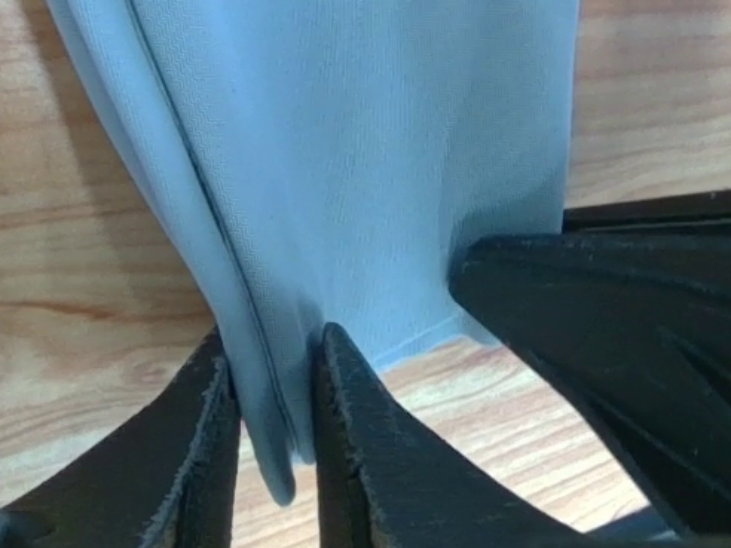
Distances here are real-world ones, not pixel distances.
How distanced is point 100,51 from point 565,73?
7.9 centimetres

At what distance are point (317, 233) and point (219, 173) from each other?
23 mm

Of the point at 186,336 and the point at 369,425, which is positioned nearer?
the point at 369,425

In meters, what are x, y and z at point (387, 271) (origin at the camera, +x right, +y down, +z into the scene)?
(0.003, -0.001, 0.159)

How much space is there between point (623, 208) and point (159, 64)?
0.260 feet

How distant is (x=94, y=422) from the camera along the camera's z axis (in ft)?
0.48

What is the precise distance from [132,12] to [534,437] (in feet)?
0.41

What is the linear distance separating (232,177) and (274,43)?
0.02 metres

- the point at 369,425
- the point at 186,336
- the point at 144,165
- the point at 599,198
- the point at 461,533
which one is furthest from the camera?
the point at 599,198

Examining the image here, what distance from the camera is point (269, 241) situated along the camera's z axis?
0.14 m

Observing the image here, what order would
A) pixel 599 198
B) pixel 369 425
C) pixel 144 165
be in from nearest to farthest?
pixel 369 425
pixel 144 165
pixel 599 198

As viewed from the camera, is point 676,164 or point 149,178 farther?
point 676,164

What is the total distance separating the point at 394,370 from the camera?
0.17 metres

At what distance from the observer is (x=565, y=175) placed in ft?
0.54

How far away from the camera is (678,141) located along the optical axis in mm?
190

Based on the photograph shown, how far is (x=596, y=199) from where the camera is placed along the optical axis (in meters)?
0.18

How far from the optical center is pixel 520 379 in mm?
194

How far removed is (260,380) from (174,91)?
4.5 centimetres

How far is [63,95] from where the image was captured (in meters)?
0.12

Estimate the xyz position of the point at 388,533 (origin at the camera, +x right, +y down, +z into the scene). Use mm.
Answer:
(1, 19, 74)

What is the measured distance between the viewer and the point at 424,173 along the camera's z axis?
0.16 metres

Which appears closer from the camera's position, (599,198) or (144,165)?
(144,165)

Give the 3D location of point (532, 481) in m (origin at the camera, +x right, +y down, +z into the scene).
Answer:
(0.035, 0.044, 0.211)
